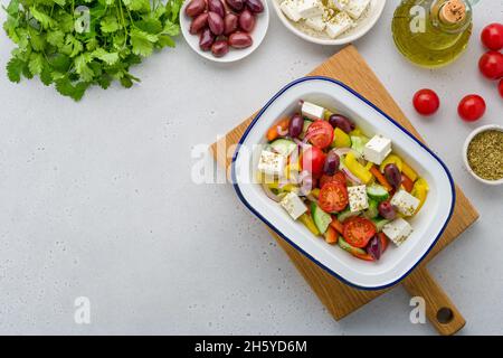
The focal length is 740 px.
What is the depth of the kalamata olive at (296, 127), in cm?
70.4
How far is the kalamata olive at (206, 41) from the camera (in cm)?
80.8
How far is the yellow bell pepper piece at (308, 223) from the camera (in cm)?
71.0
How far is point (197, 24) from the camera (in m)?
0.804
